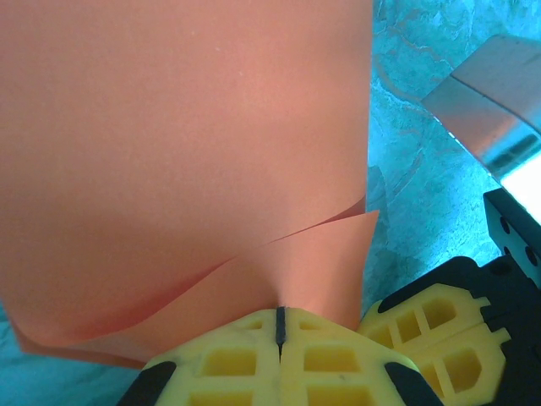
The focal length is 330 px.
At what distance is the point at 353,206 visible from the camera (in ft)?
0.356

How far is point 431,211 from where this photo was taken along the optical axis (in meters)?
0.152

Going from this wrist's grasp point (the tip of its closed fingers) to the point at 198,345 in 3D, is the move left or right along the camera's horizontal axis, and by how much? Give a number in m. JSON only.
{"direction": "left", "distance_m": 0.017}

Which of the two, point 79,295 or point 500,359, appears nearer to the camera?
point 79,295

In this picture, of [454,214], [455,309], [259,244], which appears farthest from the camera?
[454,214]

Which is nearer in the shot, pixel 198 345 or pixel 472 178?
pixel 198 345

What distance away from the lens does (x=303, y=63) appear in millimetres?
81

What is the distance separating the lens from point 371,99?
0.341 feet

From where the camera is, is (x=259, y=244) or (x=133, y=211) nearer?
(x=133, y=211)

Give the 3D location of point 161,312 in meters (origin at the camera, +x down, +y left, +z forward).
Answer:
(0.023, 0.024, 0.070)

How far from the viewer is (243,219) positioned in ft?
0.261

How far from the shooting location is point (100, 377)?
0.211 feet

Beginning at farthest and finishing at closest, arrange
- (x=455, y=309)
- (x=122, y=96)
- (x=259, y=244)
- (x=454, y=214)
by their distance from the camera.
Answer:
1. (x=454, y=214)
2. (x=455, y=309)
3. (x=259, y=244)
4. (x=122, y=96)

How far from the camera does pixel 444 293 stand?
112 mm

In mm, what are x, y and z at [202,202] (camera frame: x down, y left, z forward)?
(0, 16, 71)

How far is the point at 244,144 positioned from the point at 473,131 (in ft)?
0.155

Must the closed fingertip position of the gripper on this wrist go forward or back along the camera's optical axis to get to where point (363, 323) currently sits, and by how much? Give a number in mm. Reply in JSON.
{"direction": "forward", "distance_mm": 35}

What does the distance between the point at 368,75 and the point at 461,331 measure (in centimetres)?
8.2

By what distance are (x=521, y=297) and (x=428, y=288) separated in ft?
0.091

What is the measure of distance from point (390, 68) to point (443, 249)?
109 millimetres

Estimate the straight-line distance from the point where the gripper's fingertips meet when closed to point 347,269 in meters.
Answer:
0.033

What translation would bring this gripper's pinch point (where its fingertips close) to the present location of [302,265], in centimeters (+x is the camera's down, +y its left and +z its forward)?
(-1.7, -0.7, 0.4)

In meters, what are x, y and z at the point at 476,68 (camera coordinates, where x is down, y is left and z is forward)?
(-0.031, -0.047, 0.076)

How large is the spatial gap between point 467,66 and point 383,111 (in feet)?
0.106

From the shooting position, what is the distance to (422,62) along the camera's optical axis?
0.392ft

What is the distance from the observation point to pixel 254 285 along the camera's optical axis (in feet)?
0.284
